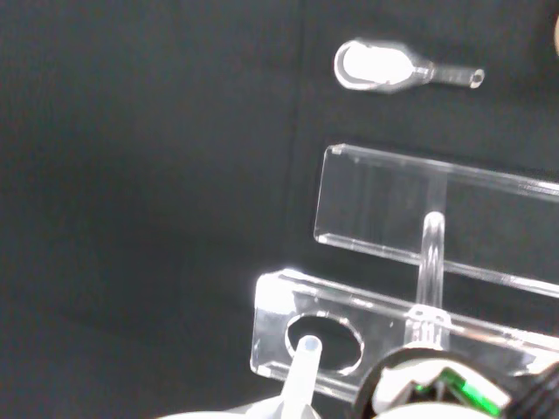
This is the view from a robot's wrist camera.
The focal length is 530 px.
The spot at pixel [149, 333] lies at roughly 0.629 m from the camera.
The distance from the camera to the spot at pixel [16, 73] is 0.520 m.
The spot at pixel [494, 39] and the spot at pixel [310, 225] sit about 0.216 m from each other.
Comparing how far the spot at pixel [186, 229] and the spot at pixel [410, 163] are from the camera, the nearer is the spot at pixel [410, 163].
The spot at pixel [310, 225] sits 0.496 m from the camera.
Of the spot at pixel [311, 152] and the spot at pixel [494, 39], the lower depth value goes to the spot at pixel [494, 39].
